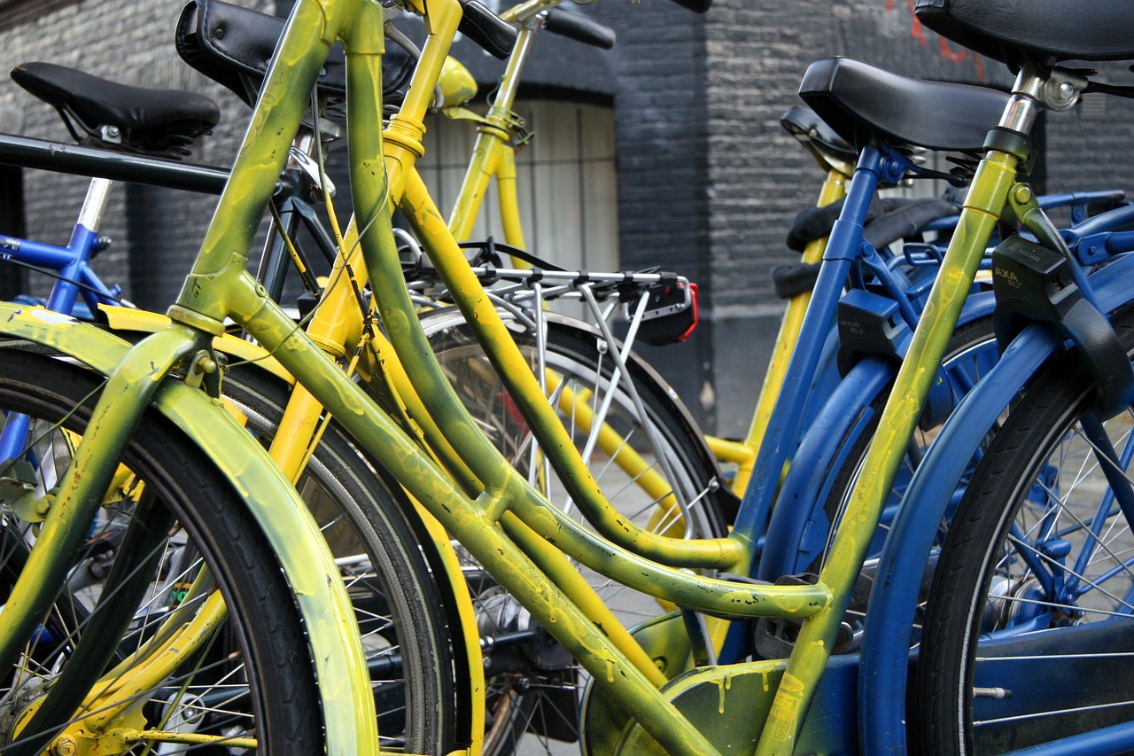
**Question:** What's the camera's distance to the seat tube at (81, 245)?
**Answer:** approx. 89 inches

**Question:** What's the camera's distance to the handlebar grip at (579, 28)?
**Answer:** approx. 104 inches

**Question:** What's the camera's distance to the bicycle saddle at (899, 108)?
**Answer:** approx. 78 inches

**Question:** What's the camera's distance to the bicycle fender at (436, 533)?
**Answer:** approx. 68 inches

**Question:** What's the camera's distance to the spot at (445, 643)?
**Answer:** approx. 68 inches

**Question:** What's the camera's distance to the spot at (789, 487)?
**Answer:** approx. 78 inches

